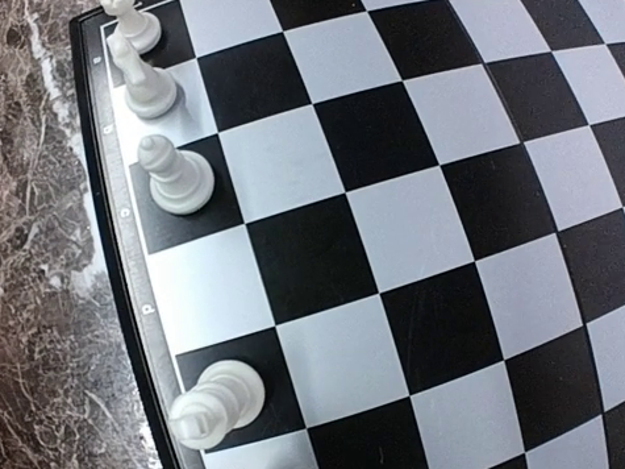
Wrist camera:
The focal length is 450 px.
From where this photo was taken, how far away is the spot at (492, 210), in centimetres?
It's about 13.5 cm away.
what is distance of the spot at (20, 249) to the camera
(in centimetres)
Somewhere near 14.9 cm.
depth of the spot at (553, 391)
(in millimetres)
About 124 mm.
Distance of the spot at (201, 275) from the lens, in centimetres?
Around 13.0 cm.
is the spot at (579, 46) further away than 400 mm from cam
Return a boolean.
False
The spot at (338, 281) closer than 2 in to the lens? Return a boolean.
False
